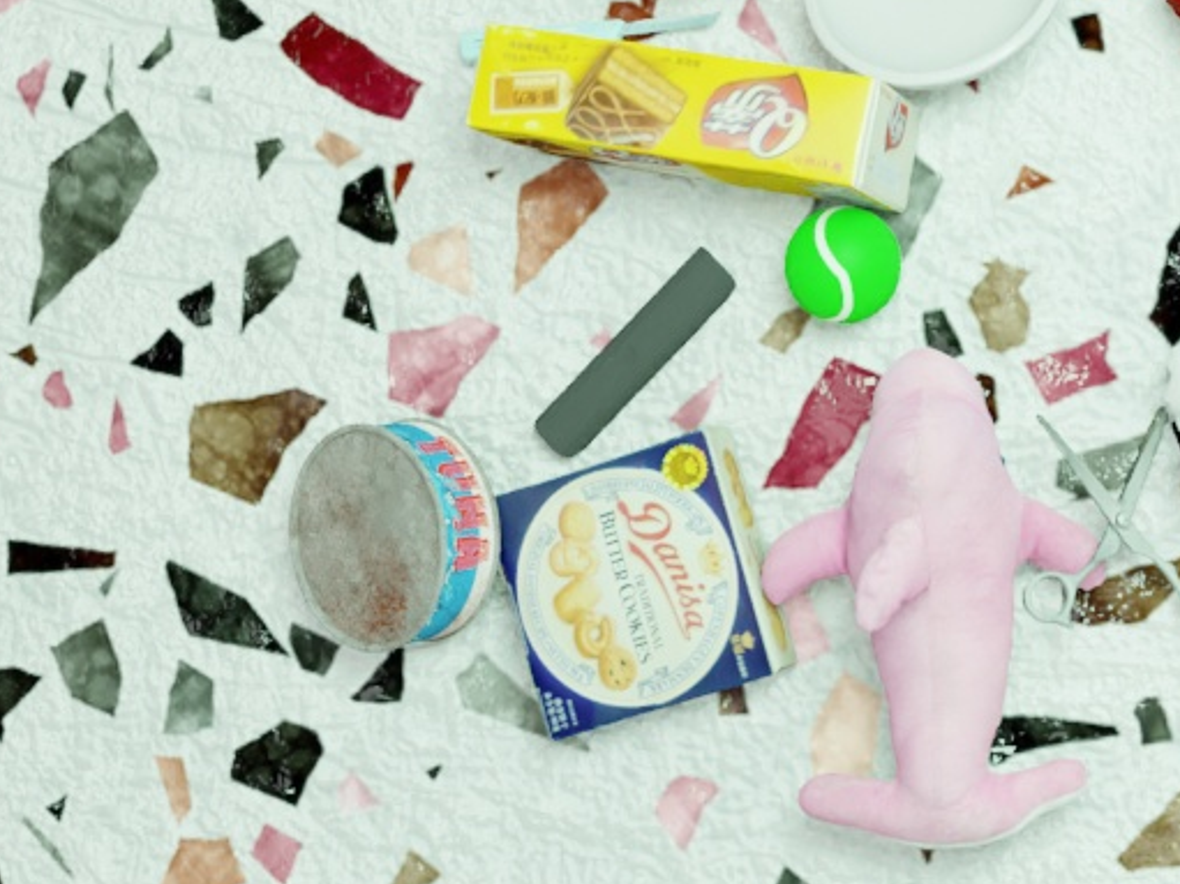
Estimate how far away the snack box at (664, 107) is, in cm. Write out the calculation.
Endpoints: (475, 73), (915, 153)
True size ~ 24.9 cm
Apparent size = sqrt((915 - 475)**2 + (153 - 73)**2) = 447 px
Focal length ~ 2120 px
Distance = focal length * true size / apparent size = 2120 * 24.9 / 447 = 118.1 cm
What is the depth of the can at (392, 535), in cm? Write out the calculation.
Endpoints: (392, 421), (392, 651)
True size ~ 13.2 cm
Apparent size = 651 - 421 = 230 px
Distance = focal length * true size / apparent size = 2120 * 13.2 / 230 = 121.7 cm
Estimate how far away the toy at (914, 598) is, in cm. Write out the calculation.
Endpoints: (930, 348), (911, 845)
True size ~ 26.0 cm
Apparent size = sqrt((930 - 911)**2 + (845 - 348)**2) = 497 px
Distance = focal length * true size / apparent size = 2120 * 26.0 / 497 = 110.9 cm
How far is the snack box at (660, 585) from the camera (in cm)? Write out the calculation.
Endpoints: (605, 461), (674, 704)
True size ~ 14.3 cm
Apparent size = sqrt((674 - 605)**2 + (704 - 461)**2) = 253 px
Distance = focal length * true size / apparent size = 2120 * 14.3 / 253 = 119.8 cm
